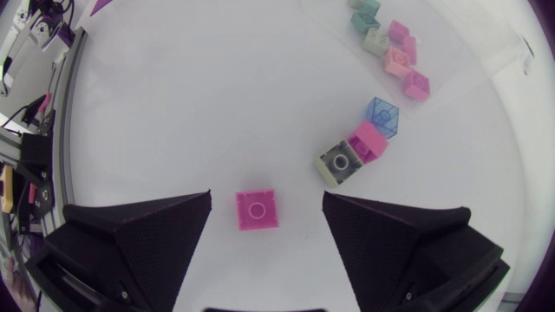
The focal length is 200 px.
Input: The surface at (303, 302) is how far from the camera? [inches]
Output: about 5.6 inches
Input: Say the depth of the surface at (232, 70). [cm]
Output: about 21.2 centimetres
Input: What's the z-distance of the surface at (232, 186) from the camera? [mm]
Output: about 176 millimetres
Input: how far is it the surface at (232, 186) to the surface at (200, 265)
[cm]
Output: about 8.5 centimetres
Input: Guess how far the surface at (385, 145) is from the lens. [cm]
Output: about 15.6 centimetres
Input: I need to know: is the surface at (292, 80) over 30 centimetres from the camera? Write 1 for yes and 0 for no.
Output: 0
